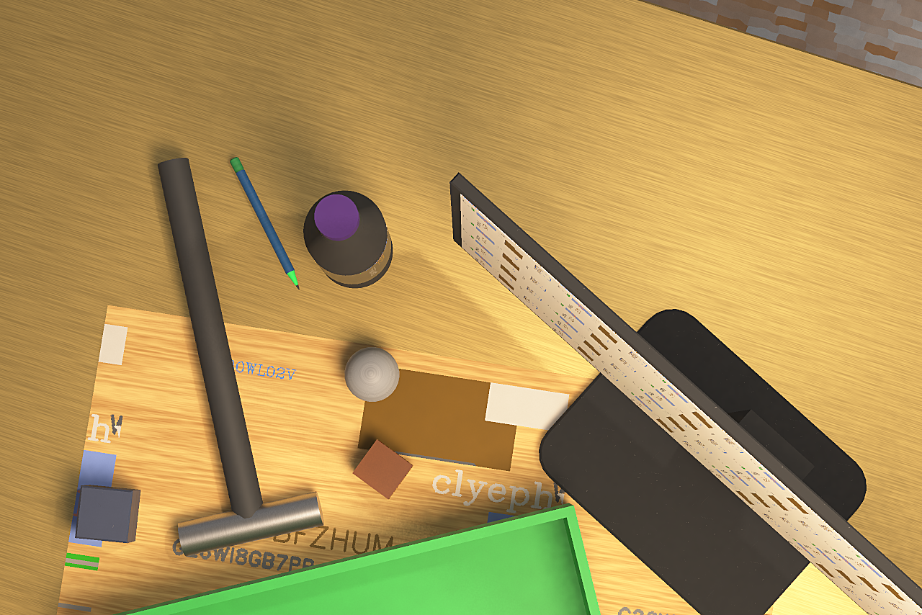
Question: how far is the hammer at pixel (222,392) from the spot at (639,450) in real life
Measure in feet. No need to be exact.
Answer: Straight-line distance, the spot at (639,450) to the hammer at pixel (222,392): 1ft.

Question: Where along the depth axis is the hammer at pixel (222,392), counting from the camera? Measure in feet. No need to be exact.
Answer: From where the picture was taken, the hammer at pixel (222,392) is about 5ft away.

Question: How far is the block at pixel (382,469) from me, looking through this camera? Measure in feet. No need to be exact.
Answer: From the viewpoint of this photo, the block at pixel (382,469) is 5ft away.

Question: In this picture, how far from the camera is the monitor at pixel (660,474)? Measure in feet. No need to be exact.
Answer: The monitor at pixel (660,474) lies at roughly 5ft from the camera.

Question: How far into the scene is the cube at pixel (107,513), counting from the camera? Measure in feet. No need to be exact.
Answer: From the lens, the cube at pixel (107,513) is about 5ft away.

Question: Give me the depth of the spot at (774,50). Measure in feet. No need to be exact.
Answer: Measured from the camera, the spot at (774,50) is 5ft away.

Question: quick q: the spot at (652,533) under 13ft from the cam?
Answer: yep

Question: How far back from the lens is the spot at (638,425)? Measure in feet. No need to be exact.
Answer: The distance from the camera to the spot at (638,425) comes out to 5ft.

